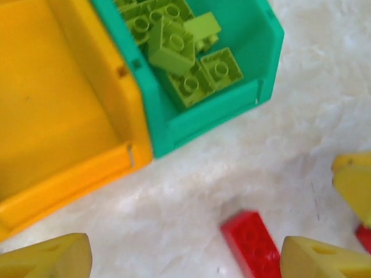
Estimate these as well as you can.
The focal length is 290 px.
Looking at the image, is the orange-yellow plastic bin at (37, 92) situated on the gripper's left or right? The orange-yellow plastic bin at (37, 92)? left.
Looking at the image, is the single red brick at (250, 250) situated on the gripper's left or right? The single red brick at (250, 250)? right.
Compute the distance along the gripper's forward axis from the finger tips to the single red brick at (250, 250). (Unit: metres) Still 0.106 m.
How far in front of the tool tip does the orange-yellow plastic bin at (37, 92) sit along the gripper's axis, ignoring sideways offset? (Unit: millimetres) The orange-yellow plastic bin at (37, 92): 150 mm.
